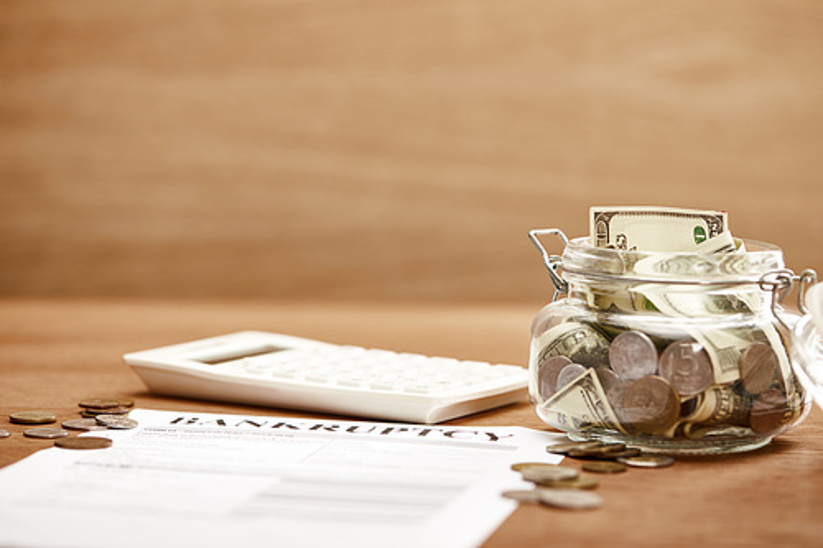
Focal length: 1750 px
### Which one is deeper in the image, the glass jar at (667, 348) or the white calculator?
A: the glass jar
B: the white calculator
B: the white calculator

### Grasp planning: width of the glass jar at (667, 348)?
A: 11 cm
B: 18 cm
A: 11 cm

### Which is farther from the spot the photo was taken from, the coin at (570, 499) or the dollar banknote at (655, 227)?
A: the coin
B: the dollar banknote
B: the dollar banknote

### the coin inside jar at (650, 405) broader than 5.2 cm
A: No
B: Yes
A: No

### How far is it from the dollar banknote at (655, 227) over to the coin inside jar at (650, 405)?
A: 9 cm
B: 5 cm
C: 7 cm
A: 9 cm

### From this vantage point, how far off is the coin inside jar at (650, 405)?
A: 120 cm
B: 71 cm
C: 342 cm
D: 202 cm
B: 71 cm

